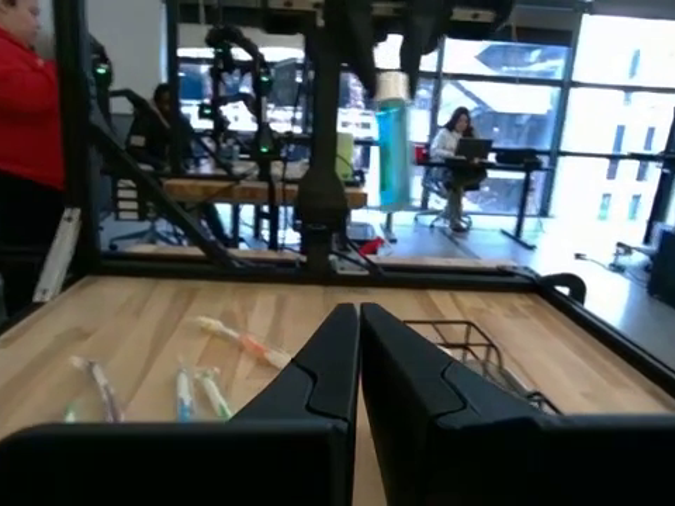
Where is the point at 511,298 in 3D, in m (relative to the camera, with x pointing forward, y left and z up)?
(0.725, -0.271, -0.071)

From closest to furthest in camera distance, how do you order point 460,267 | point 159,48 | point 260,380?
1. point 260,380
2. point 460,267
3. point 159,48

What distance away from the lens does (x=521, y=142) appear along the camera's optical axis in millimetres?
4591

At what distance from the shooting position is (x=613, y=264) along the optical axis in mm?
3655

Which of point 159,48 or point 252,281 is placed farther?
point 159,48

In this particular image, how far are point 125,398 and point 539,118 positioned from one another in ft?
16.027

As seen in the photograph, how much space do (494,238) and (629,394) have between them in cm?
379.8

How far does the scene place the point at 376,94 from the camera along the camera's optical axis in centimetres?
30.3

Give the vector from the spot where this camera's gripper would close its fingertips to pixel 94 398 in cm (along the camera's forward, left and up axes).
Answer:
(29.6, 22.6, -11.4)

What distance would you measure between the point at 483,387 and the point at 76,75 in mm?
729

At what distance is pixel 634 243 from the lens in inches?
149.66

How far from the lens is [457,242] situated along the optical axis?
391.0cm

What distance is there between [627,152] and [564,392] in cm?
493.9

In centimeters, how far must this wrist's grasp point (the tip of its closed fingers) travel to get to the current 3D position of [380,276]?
63.4

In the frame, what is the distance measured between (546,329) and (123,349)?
0.531 metres

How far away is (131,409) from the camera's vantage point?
39.5 centimetres

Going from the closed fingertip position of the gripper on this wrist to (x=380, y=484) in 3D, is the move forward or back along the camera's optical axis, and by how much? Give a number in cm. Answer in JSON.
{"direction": "forward", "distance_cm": 22.7}

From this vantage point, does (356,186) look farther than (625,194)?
No

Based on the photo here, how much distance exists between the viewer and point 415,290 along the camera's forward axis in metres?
0.732

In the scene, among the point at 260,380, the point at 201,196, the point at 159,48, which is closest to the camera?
the point at 260,380

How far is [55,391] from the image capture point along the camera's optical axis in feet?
1.344

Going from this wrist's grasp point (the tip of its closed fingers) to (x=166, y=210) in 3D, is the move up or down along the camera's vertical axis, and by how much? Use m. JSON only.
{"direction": "up", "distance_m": 0.082}

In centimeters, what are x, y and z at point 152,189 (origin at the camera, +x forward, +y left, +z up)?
(67.4, 27.7, 9.6)

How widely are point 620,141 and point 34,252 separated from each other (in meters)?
5.144

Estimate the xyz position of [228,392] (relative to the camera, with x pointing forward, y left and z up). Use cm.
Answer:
(43.3, 10.4, -13.3)

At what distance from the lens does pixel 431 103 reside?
4522 mm

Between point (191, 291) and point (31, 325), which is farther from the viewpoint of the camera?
point (191, 291)
